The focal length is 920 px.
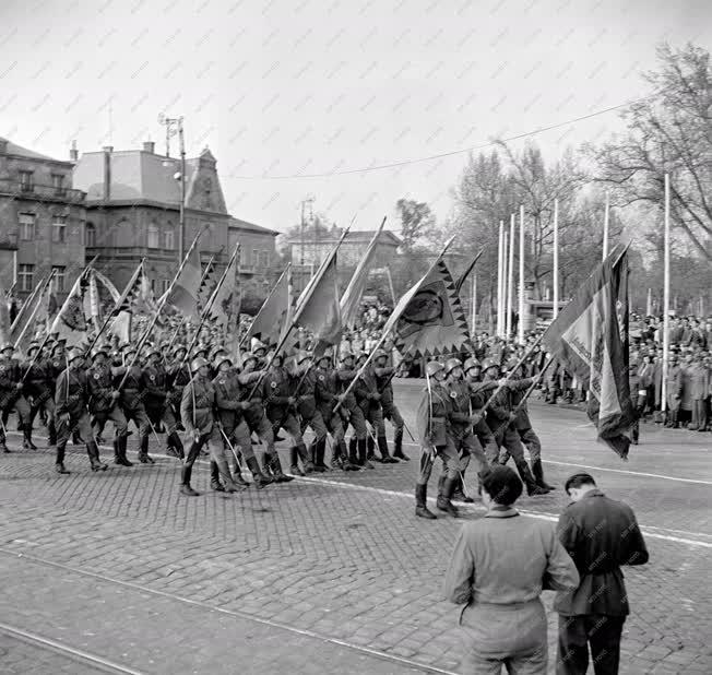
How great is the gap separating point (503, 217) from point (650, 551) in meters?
38.0

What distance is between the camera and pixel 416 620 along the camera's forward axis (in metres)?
7.17

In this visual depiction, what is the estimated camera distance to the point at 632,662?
637 cm

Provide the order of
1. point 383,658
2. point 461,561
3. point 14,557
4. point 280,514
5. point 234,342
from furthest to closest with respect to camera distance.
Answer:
point 234,342 > point 280,514 > point 14,557 > point 383,658 > point 461,561

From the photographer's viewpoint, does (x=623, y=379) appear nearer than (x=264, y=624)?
No

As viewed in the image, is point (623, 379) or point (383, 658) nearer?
point (383, 658)

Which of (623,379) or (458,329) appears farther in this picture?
(458,329)

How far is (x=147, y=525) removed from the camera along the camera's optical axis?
10148 mm

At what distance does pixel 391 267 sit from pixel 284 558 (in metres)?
55.8

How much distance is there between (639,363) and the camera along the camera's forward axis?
72.5 ft

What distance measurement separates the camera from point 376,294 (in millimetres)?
59469

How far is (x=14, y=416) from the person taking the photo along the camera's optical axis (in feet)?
66.6

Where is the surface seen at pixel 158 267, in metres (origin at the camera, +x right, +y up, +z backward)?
(-15.27, 5.46, -71.56)

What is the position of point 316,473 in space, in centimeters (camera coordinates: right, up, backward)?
(-60, -206, -1396)

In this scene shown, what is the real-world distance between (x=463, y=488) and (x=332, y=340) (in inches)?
121

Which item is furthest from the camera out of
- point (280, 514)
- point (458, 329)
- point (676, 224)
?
point (676, 224)

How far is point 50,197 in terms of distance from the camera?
61562 mm

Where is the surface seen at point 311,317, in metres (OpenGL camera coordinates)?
(-0.66, 0.30, -13.71)

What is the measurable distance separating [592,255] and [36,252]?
36.0 meters

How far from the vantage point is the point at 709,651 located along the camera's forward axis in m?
6.60

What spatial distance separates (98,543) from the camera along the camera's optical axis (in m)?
9.35

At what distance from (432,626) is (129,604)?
8.18ft

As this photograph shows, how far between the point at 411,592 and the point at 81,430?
23.4 ft
